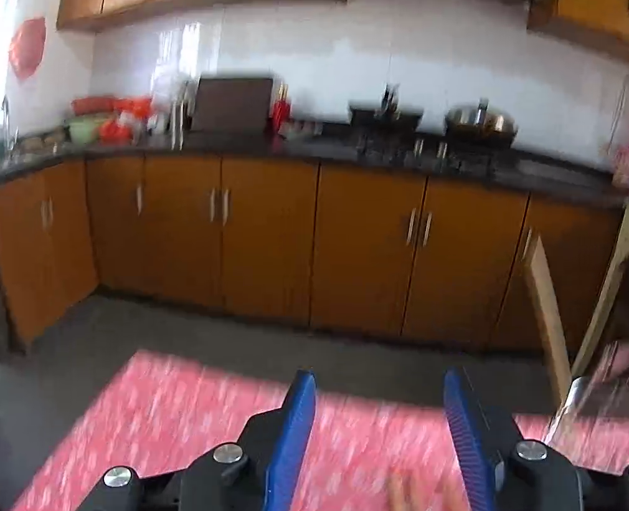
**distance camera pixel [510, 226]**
Its depth is about 1.20 meters.

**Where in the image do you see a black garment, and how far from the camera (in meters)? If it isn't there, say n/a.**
n/a

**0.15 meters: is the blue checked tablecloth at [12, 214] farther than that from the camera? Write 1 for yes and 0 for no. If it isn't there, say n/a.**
n/a

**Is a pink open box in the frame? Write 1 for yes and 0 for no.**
0

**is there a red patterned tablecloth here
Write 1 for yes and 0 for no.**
1

